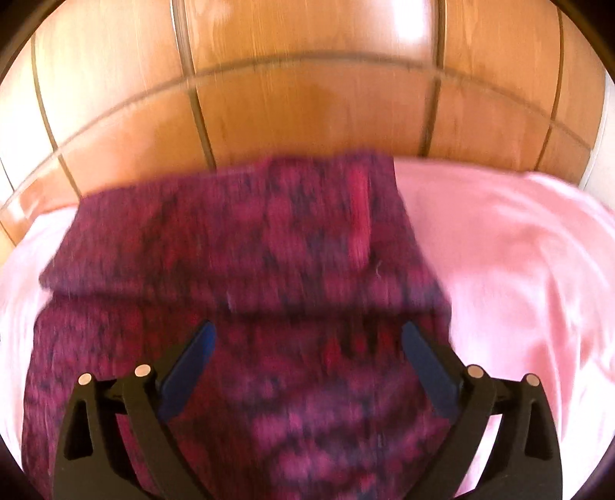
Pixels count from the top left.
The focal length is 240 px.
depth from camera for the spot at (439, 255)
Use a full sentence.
The spot at (439, 255) lies at roughly 204 mm from the camera.
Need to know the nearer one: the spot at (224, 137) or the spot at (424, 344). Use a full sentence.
Of the spot at (224, 137) and the spot at (424, 344), the one in front from the camera's view is the spot at (424, 344).
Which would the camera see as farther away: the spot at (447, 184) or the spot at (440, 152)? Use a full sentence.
As for the spot at (447, 184) and the spot at (440, 152), the farther away is the spot at (440, 152).
